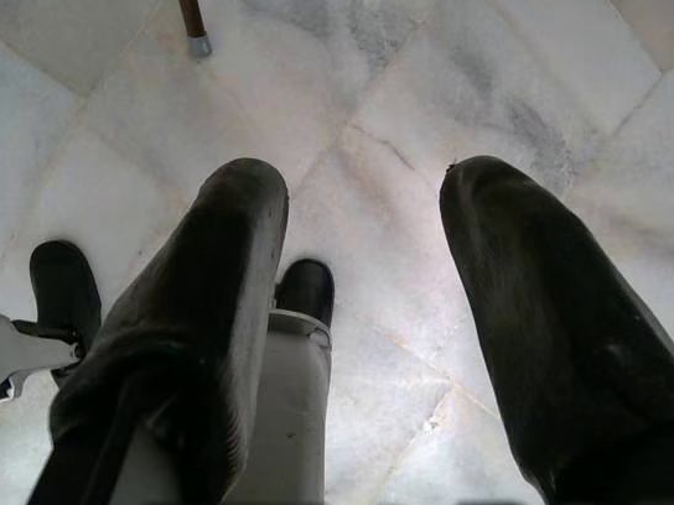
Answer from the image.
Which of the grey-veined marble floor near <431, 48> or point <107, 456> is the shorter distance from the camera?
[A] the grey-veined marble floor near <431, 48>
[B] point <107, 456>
B
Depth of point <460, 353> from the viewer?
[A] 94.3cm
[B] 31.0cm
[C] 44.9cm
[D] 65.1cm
D
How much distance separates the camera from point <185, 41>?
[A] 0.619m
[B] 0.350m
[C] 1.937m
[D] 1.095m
A
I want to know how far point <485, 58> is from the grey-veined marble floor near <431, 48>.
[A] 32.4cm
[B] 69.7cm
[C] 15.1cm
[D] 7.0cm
D
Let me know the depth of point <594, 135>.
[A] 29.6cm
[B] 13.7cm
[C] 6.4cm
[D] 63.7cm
D
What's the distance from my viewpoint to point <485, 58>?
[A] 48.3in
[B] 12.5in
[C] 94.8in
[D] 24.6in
D
